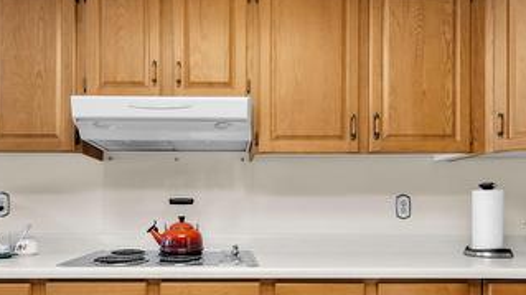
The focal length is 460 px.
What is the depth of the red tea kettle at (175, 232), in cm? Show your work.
Edges: (175, 197), (175, 257)
Physical size ≈ 26.3 cm
Apparent size = 257 - 197 = 60 px
Depth = focal length · physical size / apparent size = 460 · 26.3 / 60 = 201.6 cm
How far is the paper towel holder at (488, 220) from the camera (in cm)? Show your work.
Edges: (490, 181), (489, 258)
Physical size ≈ 33.8 cm
Apparent size = √((490 - 489)² + (258 - 181)²) = 77 px
Depth = focal length · physical size / apparent size = 460 · 33.8 / 77 = 201.9 cm
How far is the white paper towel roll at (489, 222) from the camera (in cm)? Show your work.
Edges: (486, 189), (486, 249)
Physical size ≈ 26.5 cm
Apparent size = 249 - 189 = 60 px
Depth = focal length · physical size / apparent size = 460 · 26.5 / 60 = 203.2 cm
